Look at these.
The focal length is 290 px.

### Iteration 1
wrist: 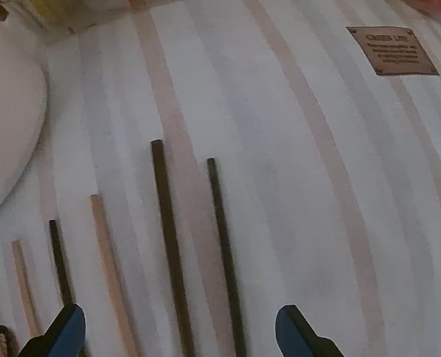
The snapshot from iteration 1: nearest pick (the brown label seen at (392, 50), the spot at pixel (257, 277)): The spot at pixel (257, 277).

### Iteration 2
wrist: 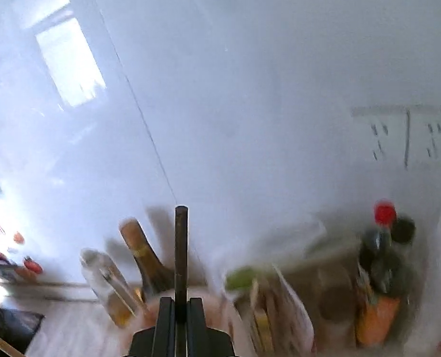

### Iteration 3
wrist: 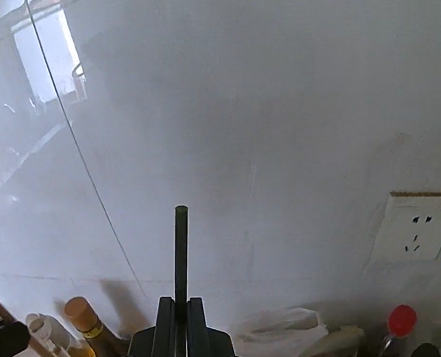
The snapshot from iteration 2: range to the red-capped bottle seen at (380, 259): 333 mm.

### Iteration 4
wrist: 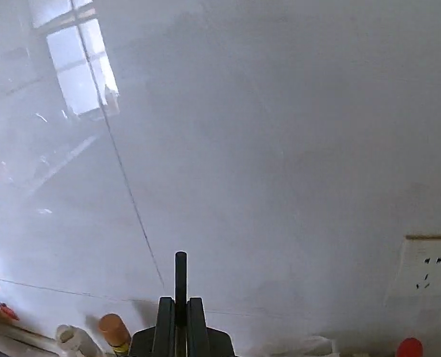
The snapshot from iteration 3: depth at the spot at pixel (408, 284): 280 mm.
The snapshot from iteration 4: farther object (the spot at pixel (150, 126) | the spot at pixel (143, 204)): The spot at pixel (143, 204).
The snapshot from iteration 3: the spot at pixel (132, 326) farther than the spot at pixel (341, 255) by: 112 mm.
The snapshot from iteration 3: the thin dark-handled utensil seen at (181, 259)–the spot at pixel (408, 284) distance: 306 mm.
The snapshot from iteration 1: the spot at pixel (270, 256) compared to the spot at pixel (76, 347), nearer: The spot at pixel (76, 347).
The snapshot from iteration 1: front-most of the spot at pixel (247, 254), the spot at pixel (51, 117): The spot at pixel (247, 254).
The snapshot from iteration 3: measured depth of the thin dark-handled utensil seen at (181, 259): 111 mm.
